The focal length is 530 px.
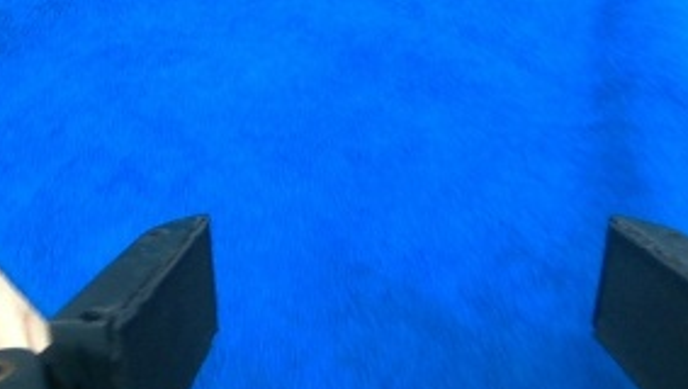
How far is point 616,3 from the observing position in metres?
0.181

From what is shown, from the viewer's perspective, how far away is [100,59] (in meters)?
0.193

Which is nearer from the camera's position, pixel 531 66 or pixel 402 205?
pixel 402 205

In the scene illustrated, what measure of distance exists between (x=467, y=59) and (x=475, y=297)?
3.25 inches

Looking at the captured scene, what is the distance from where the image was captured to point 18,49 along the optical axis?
19.9 centimetres

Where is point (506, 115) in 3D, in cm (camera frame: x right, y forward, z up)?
(5.0, 16.2, 2.4)

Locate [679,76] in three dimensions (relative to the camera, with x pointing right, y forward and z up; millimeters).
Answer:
(106, 163, 37)

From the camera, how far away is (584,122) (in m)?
0.157

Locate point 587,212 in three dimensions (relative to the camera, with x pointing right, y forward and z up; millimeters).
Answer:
(67, 143, -5)

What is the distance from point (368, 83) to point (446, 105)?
0.088ft

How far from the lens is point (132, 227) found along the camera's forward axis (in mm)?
156

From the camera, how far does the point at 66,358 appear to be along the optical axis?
0.063 m

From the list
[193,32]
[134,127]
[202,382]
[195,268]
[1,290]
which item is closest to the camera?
[195,268]

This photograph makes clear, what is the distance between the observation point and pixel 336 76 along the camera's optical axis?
7.01 inches

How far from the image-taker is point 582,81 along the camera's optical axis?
0.543 ft

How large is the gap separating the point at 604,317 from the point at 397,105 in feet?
0.313

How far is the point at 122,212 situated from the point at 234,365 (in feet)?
0.195

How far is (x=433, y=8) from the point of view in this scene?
18.9cm

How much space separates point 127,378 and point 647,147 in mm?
148

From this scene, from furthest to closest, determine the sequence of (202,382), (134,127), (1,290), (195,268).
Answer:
1. (134,127)
2. (1,290)
3. (202,382)
4. (195,268)

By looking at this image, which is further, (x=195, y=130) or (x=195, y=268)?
(x=195, y=130)

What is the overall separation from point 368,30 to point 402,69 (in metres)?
0.022
